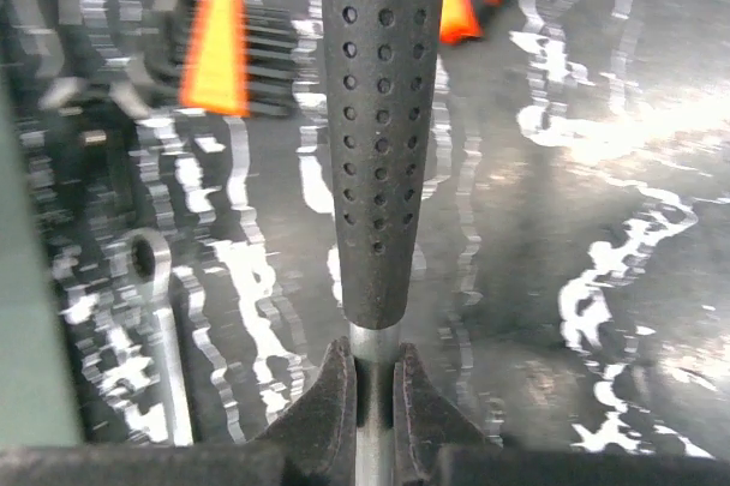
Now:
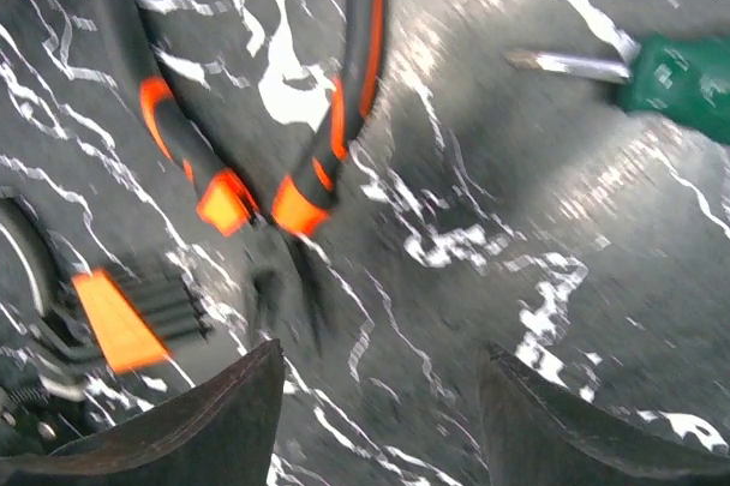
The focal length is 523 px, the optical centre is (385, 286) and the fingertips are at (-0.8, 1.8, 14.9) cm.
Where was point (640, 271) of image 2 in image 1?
out of view
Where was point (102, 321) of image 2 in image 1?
[210, 51]
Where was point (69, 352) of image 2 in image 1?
[163, 67]
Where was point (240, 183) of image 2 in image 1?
out of view
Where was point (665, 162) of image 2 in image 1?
out of view
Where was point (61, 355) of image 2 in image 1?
[152, 69]
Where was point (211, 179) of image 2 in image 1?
out of view
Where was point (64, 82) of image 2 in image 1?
out of view
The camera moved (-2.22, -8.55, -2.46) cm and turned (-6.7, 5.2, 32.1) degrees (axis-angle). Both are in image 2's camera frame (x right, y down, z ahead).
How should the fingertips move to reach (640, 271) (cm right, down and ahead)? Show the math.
In image 1: out of view, so can't triangulate
Depth by eye ≈ 20.4 cm
Right of the camera ≈ 10.1 cm
Down from the camera ≈ -0.6 cm
Offset = (right, down, depth) − fingertips = (10.1, -0.6, 20.4) − (-0.8, 1.8, 14.9) = (10.9, -2.4, 5.5) cm
Between the fingers? no
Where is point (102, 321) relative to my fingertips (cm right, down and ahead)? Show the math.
In image 1: (210, 51)
Lens distortion: small
With the camera's turn undone = (210, 51) rotated by (6.7, -5.2, -32.1) degrees = (20, 122)
Disparity in y = 122 − 321 = -199 px
Pixels from centre = 122 − 286 = -164 px
Depth = (focal length × move down − pixels from centre × move ahead) ÷ disparity = (523 × (-8.55) − (-164) × (-2.46)) ÷ (-199) = (-4471.65 − 403.44) ÷ (-199) = -4875.09 ÷ (-199) = 24.5 cm
Right of the camera ≈ -13.4 cm
Down from the camera ≈ 1.7 cm
Offset = (right, down, depth) − fingertips = (-13.4, 1.7, 24.5) − (-0.8, 1.8, 14.9) = (-12.6, -0.1, 9.6) cm
Between the fingers? no
